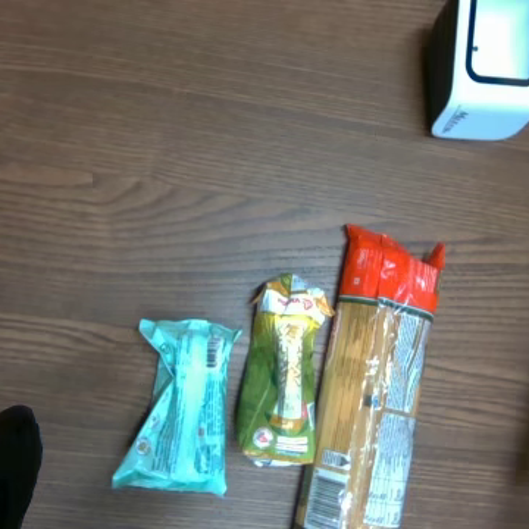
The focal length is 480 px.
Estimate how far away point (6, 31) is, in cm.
41.2
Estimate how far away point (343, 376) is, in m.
0.374
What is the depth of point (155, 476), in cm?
33.7
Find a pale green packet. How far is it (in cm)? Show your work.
Pixel: (174, 460)
Endpoints: (168, 490), (184, 321)
Span in pixels = √((184 − 168)² + (490 − 321)²) = 170 px
True span ≈ 12.3 cm
Distance = focal length × true span ÷ span in pixels = 480 × 12.3 ÷ 170 = 34.7 cm
